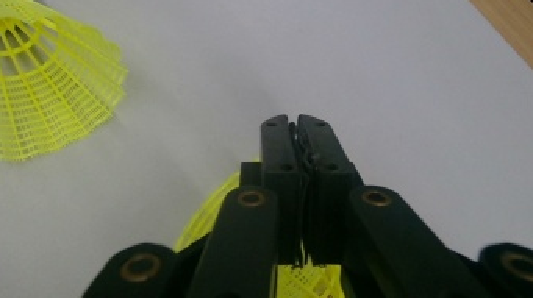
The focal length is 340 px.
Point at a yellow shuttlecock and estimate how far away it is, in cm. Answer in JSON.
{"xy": [30, 70], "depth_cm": 14.5}
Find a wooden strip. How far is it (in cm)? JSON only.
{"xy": [527, 30], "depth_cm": 28.3}
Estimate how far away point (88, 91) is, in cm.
14.8
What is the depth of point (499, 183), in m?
0.201
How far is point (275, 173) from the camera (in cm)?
8.0
